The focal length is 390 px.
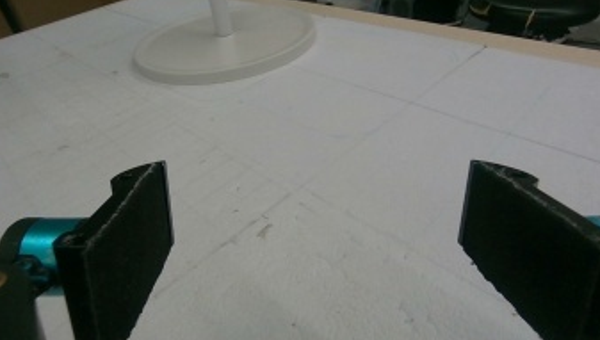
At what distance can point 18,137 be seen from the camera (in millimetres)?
319

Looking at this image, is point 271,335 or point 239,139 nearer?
point 271,335

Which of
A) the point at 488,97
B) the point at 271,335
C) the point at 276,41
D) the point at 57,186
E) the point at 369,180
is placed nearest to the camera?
the point at 271,335

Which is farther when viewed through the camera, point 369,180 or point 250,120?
point 250,120

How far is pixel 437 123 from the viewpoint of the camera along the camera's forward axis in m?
0.278

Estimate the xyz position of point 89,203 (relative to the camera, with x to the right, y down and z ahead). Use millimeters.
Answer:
(-136, 22, 242)

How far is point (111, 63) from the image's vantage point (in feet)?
1.443

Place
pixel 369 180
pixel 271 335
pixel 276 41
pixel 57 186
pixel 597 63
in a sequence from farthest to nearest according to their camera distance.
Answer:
pixel 276 41 > pixel 597 63 > pixel 57 186 > pixel 369 180 > pixel 271 335

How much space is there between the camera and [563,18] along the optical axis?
96.6cm

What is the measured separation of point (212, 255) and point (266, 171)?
0.234 ft

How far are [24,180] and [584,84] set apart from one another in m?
0.420

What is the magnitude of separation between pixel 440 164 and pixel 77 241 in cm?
21.7

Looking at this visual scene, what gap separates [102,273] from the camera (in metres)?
0.066

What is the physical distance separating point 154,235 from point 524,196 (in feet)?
0.268

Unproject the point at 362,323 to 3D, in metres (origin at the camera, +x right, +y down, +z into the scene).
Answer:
(0.026, 0.065, 0.165)

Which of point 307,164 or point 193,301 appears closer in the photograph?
point 193,301

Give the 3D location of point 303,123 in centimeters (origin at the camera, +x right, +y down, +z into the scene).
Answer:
(0.2, -3.5, 29.4)

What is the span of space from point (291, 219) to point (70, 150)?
19.9cm

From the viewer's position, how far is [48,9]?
1.304m

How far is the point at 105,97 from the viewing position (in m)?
0.368

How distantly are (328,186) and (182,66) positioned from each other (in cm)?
22.6

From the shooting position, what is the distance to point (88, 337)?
64mm

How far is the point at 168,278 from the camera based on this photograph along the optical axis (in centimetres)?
19.1
